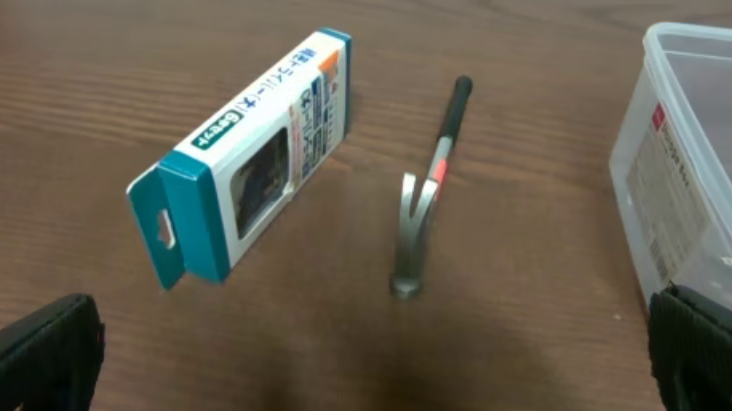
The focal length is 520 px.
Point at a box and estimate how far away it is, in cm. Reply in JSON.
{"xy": [208, 197], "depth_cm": 22.4}
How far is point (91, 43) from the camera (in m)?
0.419
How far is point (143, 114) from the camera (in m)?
0.357
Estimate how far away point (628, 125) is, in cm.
30.2
